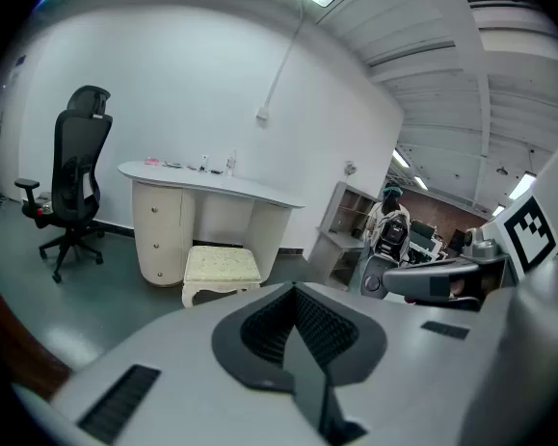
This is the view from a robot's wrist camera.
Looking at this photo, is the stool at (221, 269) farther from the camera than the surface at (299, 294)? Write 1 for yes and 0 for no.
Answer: 1
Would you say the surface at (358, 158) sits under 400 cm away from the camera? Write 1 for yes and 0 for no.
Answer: 1
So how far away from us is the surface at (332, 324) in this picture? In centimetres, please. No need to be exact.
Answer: 7 cm, roughly.
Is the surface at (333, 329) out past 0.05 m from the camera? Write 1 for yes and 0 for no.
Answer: 1
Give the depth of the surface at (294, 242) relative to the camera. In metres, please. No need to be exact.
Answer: Somewhere near 1.64 m.
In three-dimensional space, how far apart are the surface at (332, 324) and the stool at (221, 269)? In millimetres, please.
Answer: 648 mm or so.
